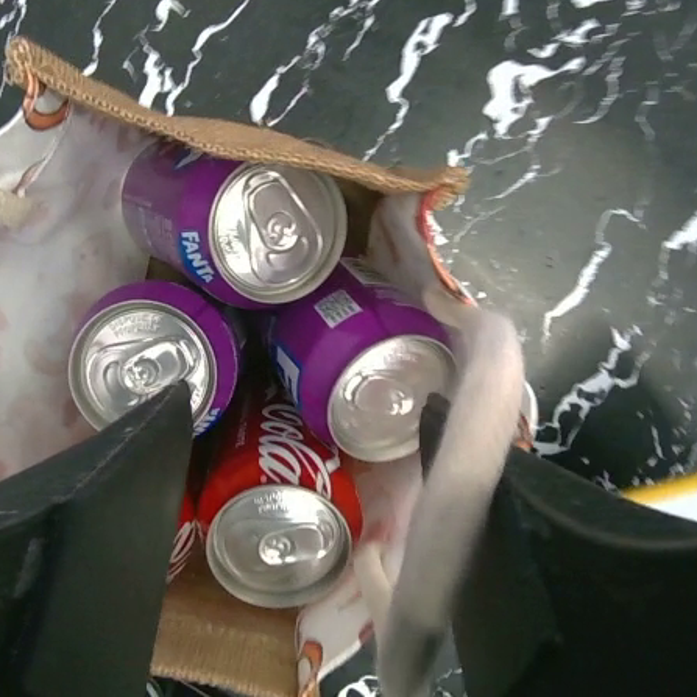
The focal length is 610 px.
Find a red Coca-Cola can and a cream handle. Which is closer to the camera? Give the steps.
Red Coca-Cola can: at (278, 526), depth ≈ 22.1 cm
Cream handle: at (462, 479), depth ≈ 9.9 cm
Comparison: 9.9 < 22.1
Answer: cream handle
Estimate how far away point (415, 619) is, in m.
0.108
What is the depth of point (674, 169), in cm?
32.4
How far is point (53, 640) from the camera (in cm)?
7.1
